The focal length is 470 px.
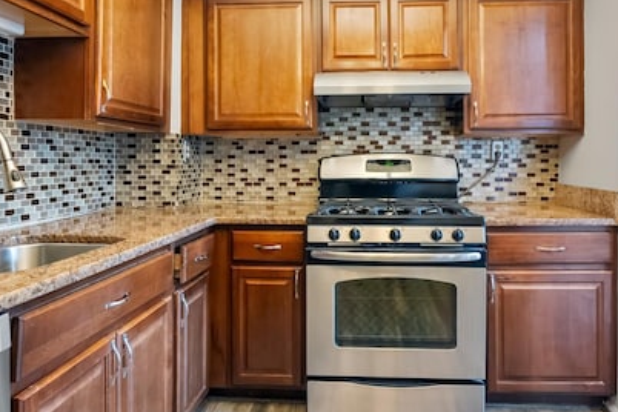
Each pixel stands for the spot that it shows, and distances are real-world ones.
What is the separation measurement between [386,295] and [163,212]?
1165 millimetres

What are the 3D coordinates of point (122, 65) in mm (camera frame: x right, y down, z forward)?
(-777, -594, 1987)

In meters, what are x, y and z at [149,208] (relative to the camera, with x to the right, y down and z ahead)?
(-0.84, 0.01, 2.56)

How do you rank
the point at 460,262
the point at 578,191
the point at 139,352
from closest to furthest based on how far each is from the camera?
the point at 139,352 < the point at 460,262 < the point at 578,191

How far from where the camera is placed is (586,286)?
207 cm

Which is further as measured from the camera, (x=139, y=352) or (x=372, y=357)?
(x=372, y=357)

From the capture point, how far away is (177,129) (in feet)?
8.37

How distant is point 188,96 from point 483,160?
67.5 inches

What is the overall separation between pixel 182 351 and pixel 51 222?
31.3 inches

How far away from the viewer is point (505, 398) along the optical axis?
7.23 ft

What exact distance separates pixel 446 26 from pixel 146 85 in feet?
5.04

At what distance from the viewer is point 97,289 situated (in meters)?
1.31

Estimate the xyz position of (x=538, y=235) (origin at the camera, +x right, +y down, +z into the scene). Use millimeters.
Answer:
(1057, 136, 2075)

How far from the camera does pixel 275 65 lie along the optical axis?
2.47 m

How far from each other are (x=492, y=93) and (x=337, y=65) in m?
0.83

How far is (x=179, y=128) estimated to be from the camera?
2.55m

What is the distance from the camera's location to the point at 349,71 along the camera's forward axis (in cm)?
243

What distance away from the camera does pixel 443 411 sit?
2.02 metres

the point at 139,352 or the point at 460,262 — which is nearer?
the point at 139,352

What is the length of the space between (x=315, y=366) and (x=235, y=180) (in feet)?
3.98

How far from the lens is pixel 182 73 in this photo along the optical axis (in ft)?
8.32

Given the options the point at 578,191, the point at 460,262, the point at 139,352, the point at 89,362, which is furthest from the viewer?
the point at 578,191

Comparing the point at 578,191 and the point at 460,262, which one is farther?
the point at 578,191
